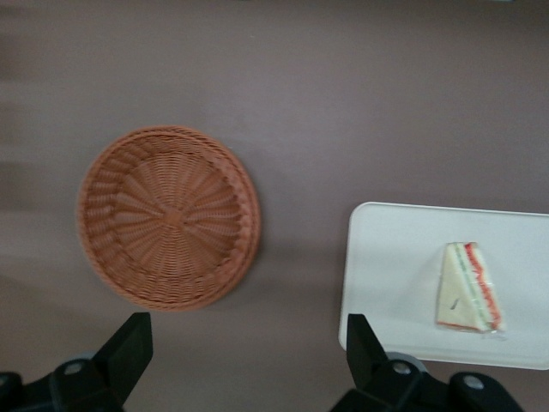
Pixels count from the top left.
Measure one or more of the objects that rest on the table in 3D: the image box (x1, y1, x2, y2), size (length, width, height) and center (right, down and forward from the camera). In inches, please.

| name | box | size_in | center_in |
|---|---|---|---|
| round wicker basket | [77, 126, 260, 311] | [11.1, 11.1, 2.3] | [-6.6, 0.9, 21.4] |

